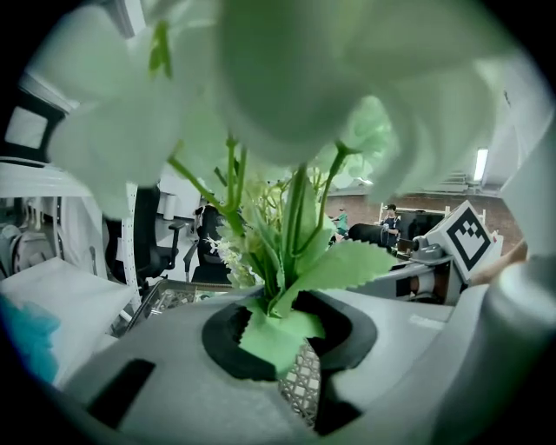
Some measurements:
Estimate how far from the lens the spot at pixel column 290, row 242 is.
9.2 cm.
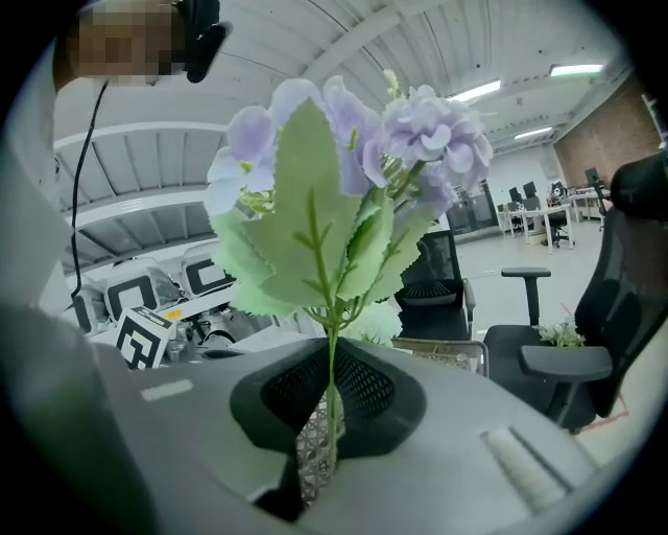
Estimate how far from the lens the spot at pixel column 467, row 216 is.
336.1 cm.
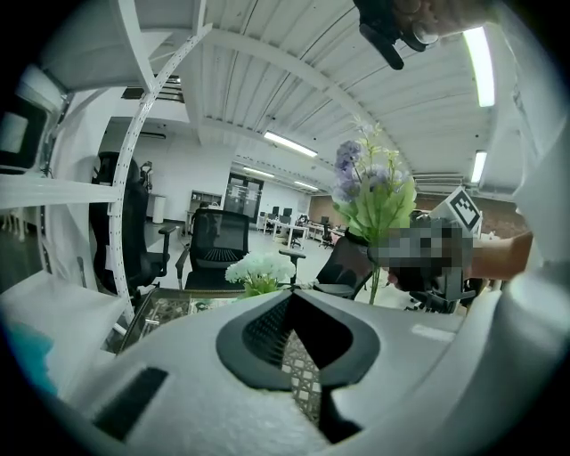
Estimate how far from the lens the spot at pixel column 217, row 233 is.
106.6 cm.
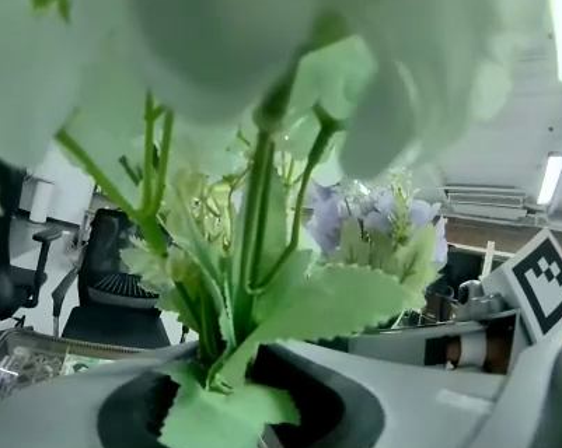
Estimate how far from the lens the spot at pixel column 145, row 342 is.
70.8 cm.
